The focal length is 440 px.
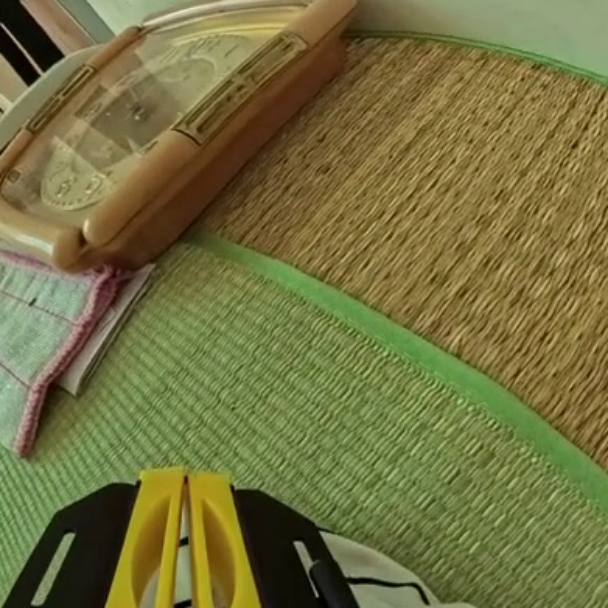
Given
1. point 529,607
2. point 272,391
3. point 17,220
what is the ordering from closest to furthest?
point 529,607 → point 272,391 → point 17,220

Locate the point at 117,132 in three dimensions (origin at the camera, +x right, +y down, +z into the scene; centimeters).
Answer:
(-16.9, -18.3, 41.4)

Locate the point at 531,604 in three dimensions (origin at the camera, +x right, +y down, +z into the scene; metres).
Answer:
(0.094, 0.098, 0.129)

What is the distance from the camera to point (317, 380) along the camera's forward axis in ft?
0.70

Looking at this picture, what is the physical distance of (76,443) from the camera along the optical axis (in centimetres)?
24.4

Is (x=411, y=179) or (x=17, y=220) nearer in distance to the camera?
(x=411, y=179)

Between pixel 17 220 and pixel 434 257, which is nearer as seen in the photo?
pixel 434 257

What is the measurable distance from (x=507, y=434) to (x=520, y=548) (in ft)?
0.15

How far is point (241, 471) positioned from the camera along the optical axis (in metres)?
0.20

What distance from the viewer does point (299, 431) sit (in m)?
0.20

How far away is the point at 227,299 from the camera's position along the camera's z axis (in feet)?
0.87

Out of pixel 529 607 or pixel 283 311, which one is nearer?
pixel 529 607

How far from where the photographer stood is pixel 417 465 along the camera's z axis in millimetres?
174

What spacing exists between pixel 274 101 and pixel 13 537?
36.8 cm

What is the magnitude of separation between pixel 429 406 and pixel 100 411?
198mm

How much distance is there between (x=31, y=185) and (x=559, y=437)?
1.644ft

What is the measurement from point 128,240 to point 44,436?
0.491 feet

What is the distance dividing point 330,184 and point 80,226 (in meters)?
0.17

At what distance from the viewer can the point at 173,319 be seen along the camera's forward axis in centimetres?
27.3

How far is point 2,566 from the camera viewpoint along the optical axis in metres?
0.20

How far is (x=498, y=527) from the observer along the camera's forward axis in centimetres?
15.1

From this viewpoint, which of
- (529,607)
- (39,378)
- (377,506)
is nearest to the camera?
(529,607)

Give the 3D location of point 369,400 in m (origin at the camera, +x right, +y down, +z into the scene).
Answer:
(0.031, 0.042, 0.200)
